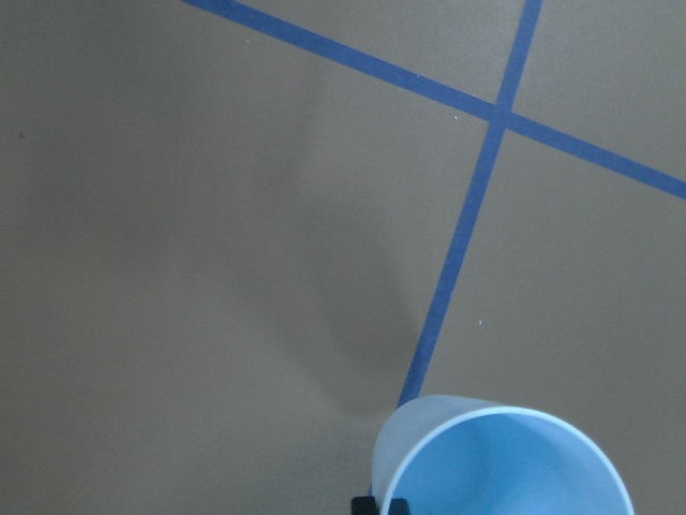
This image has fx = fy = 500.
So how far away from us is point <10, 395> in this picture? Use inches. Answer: About 9.4 in.
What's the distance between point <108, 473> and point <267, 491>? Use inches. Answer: Straight line: 3.1 in.
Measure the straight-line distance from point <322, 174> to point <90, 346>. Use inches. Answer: About 5.6 in.
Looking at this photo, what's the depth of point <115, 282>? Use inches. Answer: About 9.7 in.
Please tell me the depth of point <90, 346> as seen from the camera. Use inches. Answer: 9.6 in, roughly.
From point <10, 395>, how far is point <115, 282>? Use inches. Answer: Around 2.9 in.
